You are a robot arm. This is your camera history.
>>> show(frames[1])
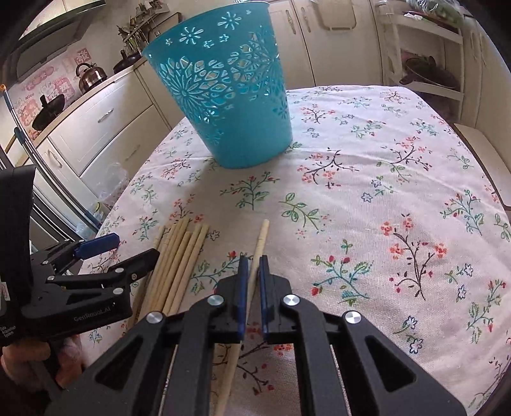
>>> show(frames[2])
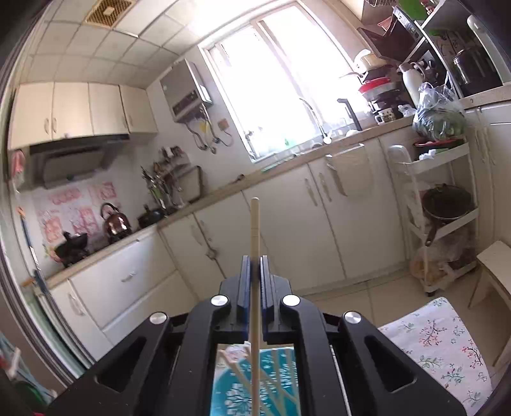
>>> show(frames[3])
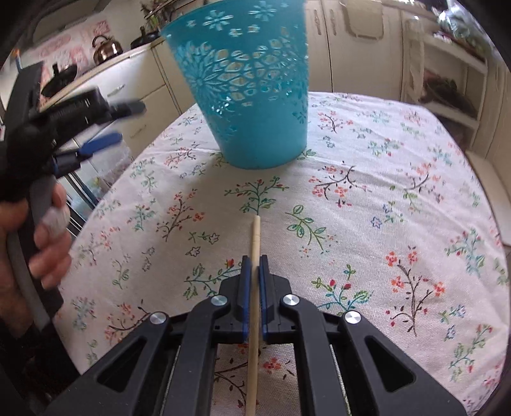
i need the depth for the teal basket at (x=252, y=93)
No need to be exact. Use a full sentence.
The camera is separated from the teal basket at (x=252, y=93) by 5 in.
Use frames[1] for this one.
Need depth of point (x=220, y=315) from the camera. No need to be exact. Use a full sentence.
The estimated depth of point (x=220, y=315) from the camera is 3 in.
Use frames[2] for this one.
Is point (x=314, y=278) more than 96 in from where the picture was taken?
no
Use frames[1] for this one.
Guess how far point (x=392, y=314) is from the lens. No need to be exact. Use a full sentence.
The distance from the camera to point (x=392, y=314) is 3 in.
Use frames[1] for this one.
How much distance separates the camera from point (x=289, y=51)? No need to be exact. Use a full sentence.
Point (x=289, y=51) lies at roughly 28 in from the camera.
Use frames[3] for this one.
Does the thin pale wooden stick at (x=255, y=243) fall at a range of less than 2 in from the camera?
no
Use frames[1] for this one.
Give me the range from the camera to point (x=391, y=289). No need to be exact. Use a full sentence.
Point (x=391, y=289) has a depth from the camera of 4 in.
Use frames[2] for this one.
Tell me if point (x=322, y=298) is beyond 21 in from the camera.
yes
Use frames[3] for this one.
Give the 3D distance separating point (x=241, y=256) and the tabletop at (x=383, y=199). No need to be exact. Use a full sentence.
The vector from point (x=241, y=256) to the tabletop at (x=383, y=199) has a length of 5 in.
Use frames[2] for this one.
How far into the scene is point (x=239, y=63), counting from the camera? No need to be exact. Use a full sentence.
In camera coordinates, point (x=239, y=63) has a depth of 56 in.
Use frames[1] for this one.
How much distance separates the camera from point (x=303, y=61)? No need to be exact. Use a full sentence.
Looking through the camera, point (x=303, y=61) is about 29 in away.
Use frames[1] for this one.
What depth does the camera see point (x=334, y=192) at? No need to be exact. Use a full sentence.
The estimated depth of point (x=334, y=192) from the camera is 6 in.
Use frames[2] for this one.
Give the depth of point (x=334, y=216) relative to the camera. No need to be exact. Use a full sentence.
The range from the camera to point (x=334, y=216) is 37 in.
